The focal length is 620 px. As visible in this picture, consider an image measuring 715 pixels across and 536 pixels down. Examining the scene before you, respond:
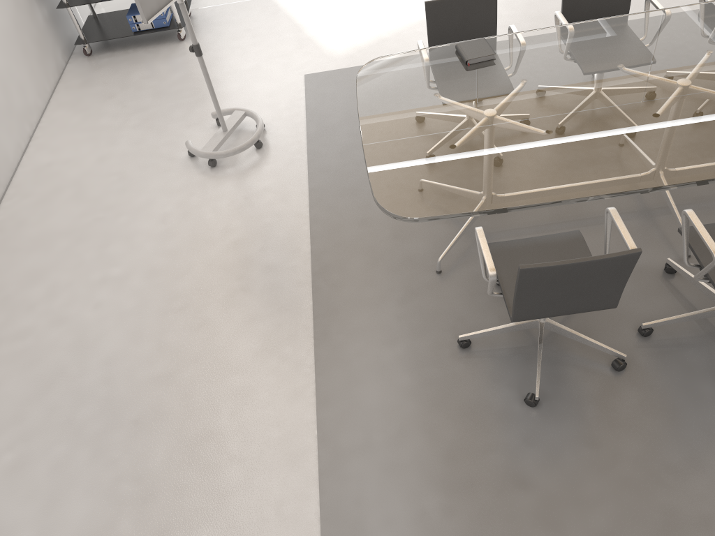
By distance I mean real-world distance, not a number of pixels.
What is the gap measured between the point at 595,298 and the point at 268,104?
9.85 feet

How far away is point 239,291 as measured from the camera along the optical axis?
3333mm

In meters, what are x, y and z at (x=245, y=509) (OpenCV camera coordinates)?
(-0.46, 0.98, 2.52)

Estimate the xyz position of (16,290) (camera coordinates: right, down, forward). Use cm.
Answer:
(-196, 13, 357)

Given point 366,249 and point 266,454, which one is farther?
point 366,249

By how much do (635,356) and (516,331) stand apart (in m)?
0.52

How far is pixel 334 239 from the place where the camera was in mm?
3498

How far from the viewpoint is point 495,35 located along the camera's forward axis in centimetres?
337

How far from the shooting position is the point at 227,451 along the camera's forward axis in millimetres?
2703

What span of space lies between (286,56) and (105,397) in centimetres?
316

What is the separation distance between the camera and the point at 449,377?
2.80 metres

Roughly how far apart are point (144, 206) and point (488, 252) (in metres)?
2.42

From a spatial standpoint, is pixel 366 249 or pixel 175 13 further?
pixel 175 13

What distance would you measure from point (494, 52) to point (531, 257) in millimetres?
1192

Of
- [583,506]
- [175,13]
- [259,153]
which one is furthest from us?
[175,13]

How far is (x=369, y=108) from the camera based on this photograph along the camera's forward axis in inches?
120

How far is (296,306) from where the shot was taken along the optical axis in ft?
10.5

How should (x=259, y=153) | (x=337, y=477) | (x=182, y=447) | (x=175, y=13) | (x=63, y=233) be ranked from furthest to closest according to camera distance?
(x=175, y=13)
(x=259, y=153)
(x=63, y=233)
(x=182, y=447)
(x=337, y=477)

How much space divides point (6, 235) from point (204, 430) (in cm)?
212

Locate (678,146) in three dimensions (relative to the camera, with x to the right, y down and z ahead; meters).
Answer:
(1.33, -0.50, 2.57)

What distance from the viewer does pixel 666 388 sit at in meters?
2.63

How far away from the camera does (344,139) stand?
4130 mm

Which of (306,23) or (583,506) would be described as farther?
(306,23)
